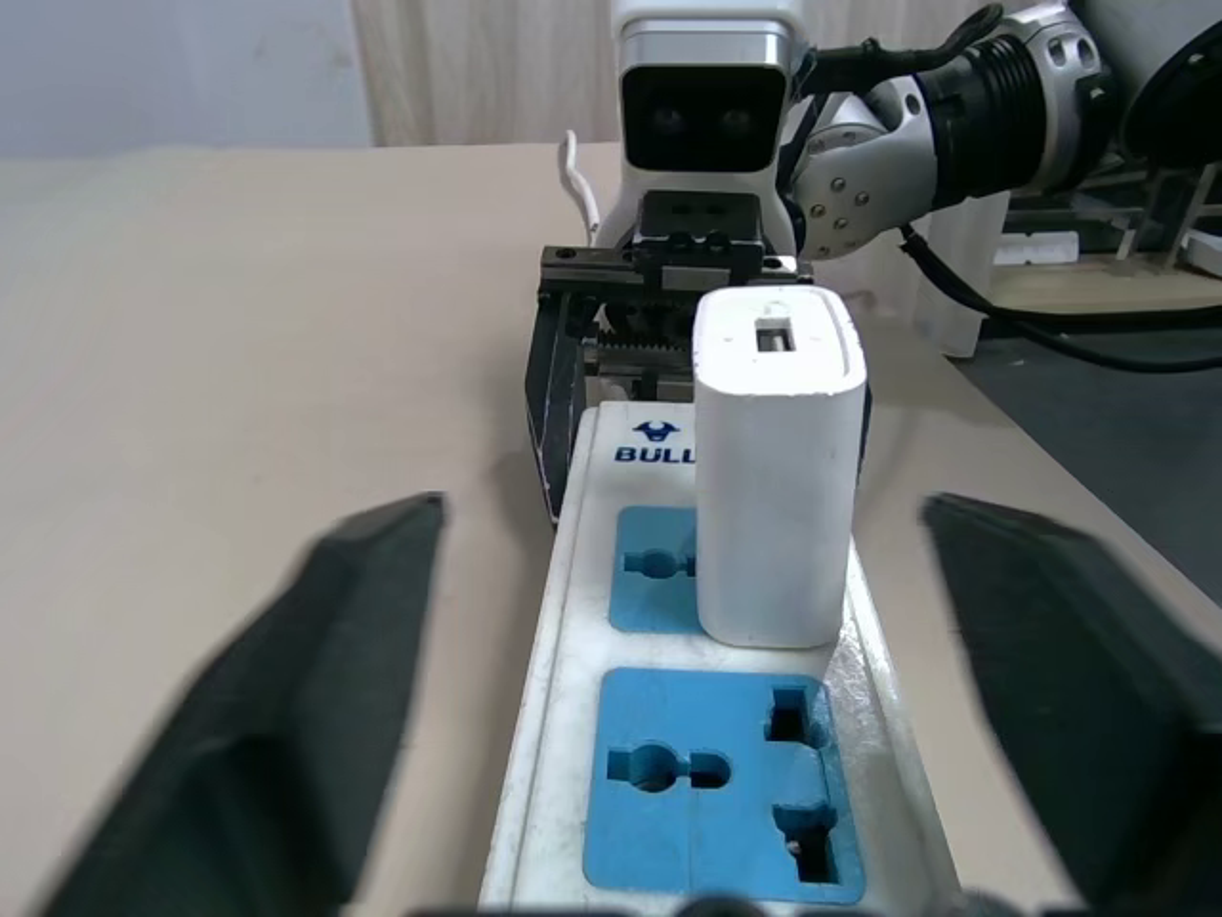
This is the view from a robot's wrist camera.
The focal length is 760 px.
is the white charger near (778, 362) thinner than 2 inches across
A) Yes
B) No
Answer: A) Yes
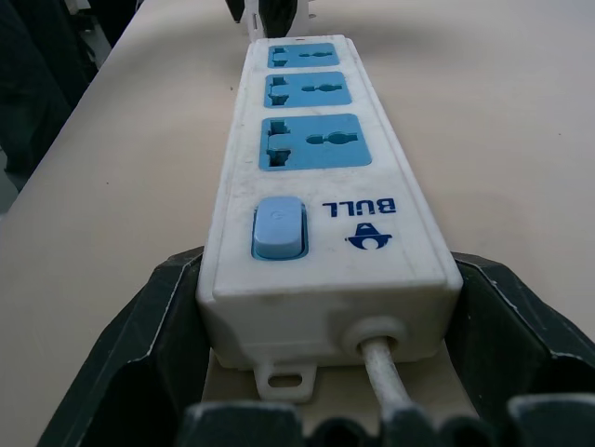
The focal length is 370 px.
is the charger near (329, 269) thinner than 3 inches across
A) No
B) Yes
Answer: B) Yes
